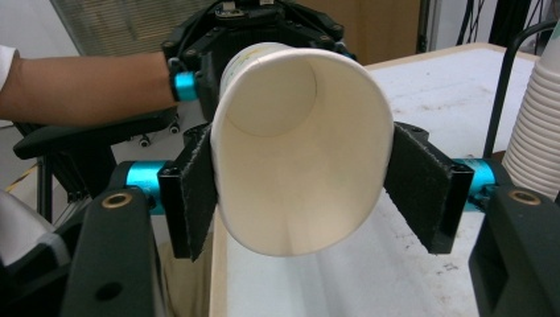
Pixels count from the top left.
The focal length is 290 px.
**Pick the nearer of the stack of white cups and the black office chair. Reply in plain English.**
The closer one is the stack of white cups.

